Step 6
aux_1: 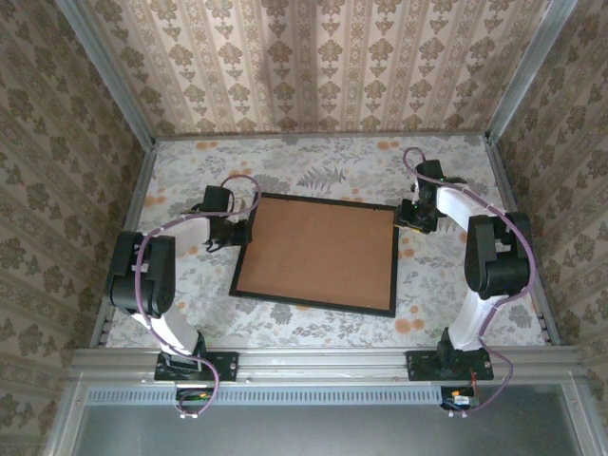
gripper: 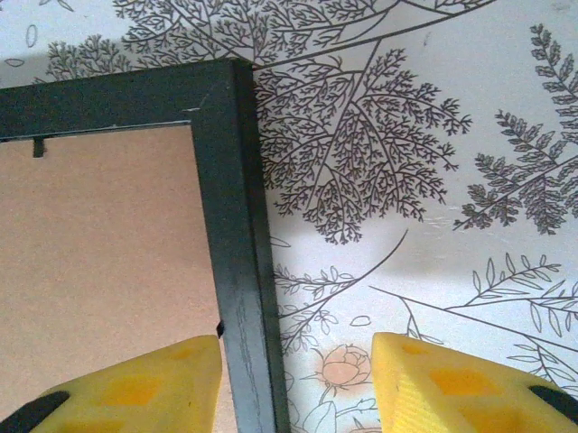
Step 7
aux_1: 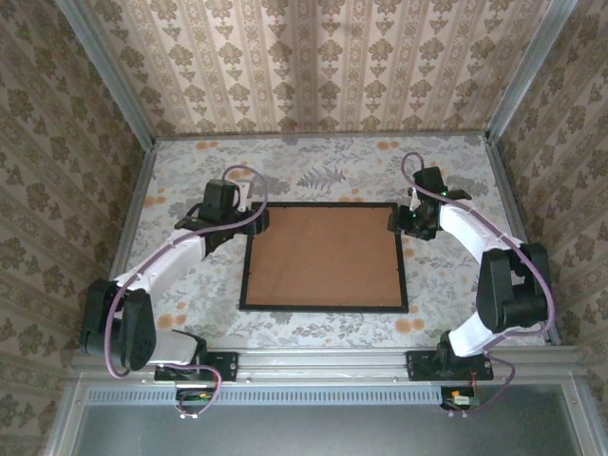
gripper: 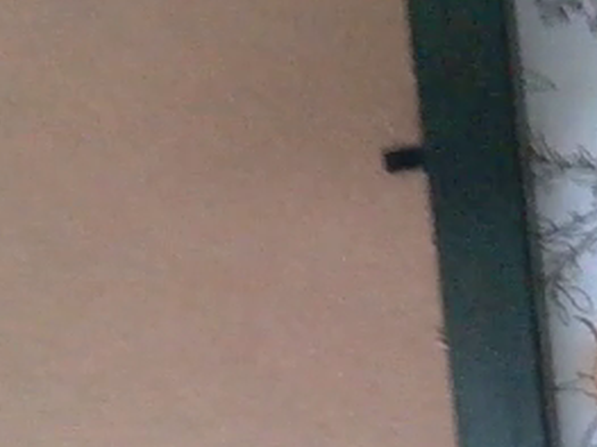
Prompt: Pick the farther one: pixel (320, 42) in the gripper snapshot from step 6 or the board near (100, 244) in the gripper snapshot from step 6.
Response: The board near (100, 244) in the gripper snapshot from step 6.

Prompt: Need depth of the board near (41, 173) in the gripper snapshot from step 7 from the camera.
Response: Approximately 7.0 inches.

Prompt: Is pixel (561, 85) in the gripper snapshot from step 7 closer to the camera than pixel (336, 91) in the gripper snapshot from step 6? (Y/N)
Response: N.

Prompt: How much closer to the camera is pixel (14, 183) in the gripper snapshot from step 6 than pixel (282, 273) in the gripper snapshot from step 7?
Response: 1.5 inches.

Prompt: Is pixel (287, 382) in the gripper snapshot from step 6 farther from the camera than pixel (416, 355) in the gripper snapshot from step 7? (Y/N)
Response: N.

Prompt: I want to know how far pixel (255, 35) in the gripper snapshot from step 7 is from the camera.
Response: Approximately 6.4 inches.

